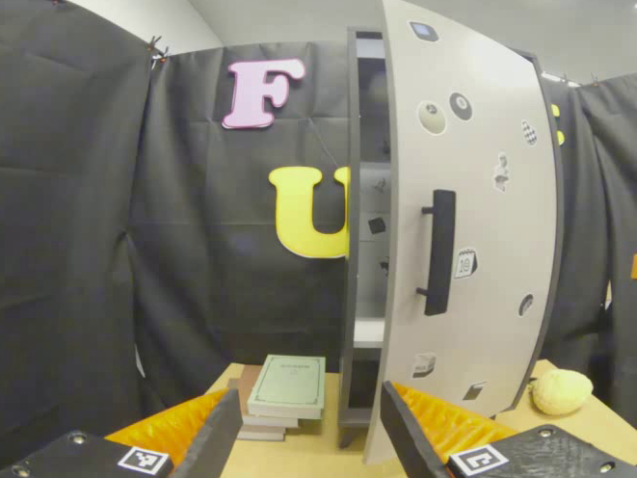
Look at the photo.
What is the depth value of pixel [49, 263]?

621 millimeters

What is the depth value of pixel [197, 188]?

968 millimeters

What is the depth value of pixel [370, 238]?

775 millimeters

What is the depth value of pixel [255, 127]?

988 millimeters

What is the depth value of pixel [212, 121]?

982 millimeters

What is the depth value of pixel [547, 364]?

815 millimeters

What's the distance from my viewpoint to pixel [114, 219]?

862 millimeters

